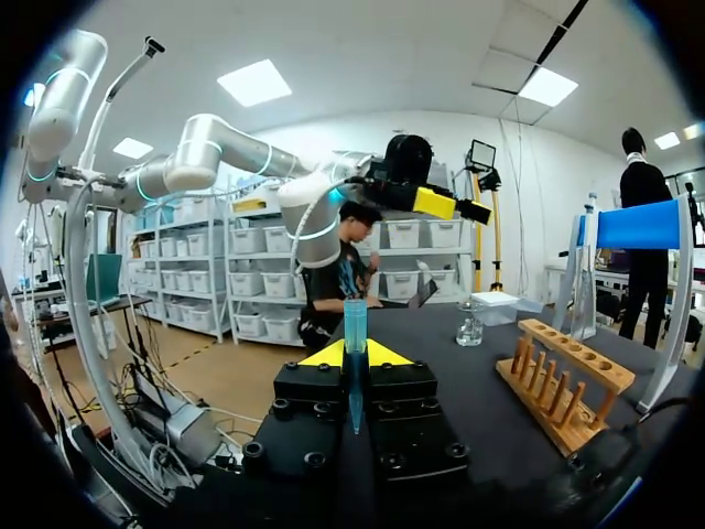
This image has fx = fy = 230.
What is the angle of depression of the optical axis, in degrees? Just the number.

3

